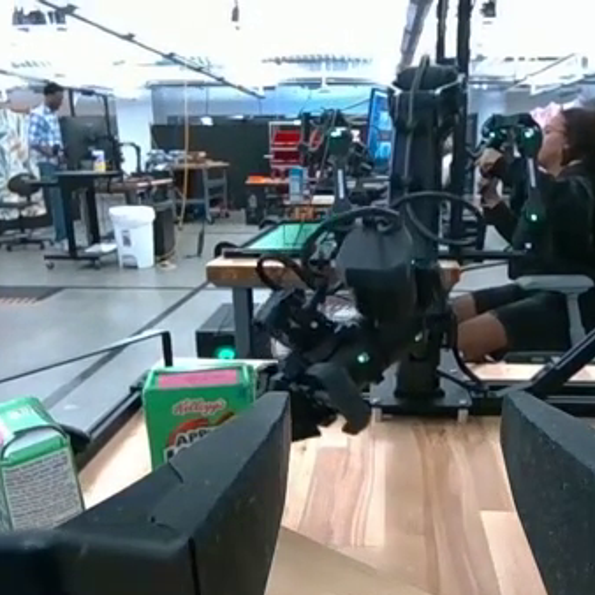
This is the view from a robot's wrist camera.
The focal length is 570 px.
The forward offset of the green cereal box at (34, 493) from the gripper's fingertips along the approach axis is 16.5 centimetres.
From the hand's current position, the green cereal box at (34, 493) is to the left.
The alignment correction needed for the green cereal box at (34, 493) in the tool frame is 18.7 centimetres left and 14.1 centimetres down.
